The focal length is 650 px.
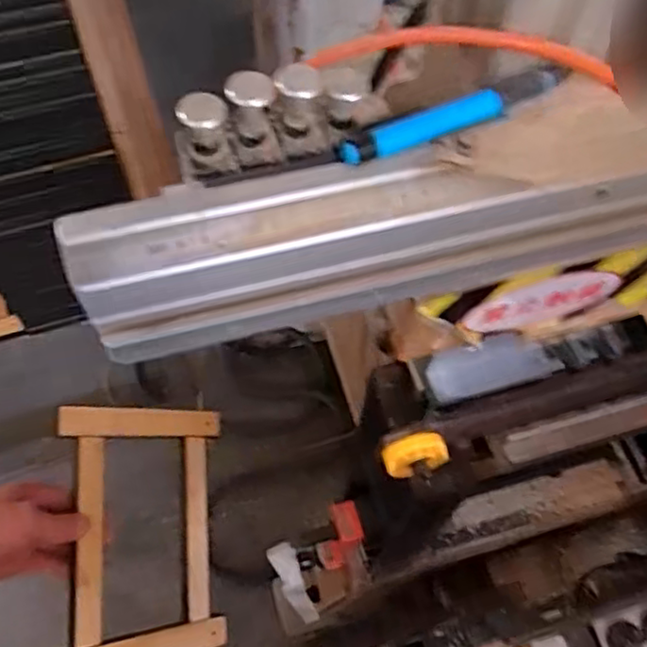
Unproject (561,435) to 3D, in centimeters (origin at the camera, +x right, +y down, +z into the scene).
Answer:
(24.0, 11.2, 65.8)

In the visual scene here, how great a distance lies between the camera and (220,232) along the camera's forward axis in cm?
27.9

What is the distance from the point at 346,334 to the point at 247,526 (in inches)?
22.46

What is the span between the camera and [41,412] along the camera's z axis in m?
1.610

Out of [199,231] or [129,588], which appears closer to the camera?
[199,231]

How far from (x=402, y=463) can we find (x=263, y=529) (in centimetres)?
103.7

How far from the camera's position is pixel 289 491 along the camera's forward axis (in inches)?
59.48

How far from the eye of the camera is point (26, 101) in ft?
1.951

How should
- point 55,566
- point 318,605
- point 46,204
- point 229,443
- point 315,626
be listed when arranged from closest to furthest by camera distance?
point 55,566, point 46,204, point 318,605, point 315,626, point 229,443

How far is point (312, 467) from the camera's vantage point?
1.543 m

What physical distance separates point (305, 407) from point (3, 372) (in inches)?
29.64

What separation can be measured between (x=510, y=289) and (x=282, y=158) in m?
0.167

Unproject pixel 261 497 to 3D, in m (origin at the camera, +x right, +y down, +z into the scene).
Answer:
(-0.144, 0.406, 1.524)

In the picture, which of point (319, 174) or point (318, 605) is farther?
point (318, 605)

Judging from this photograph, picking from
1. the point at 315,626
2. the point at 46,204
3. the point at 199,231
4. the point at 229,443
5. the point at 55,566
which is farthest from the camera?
the point at 229,443

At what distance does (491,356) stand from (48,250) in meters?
0.516

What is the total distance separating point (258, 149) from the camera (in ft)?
0.946

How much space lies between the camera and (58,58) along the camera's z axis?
1.874 feet

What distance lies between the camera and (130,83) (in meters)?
0.679

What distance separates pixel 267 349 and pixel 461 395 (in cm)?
119.6

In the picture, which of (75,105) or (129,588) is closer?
(75,105)

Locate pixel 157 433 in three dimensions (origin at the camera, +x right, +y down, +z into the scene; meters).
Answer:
(-0.172, 0.113, 0.674)

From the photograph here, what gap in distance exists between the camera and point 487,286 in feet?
1.229
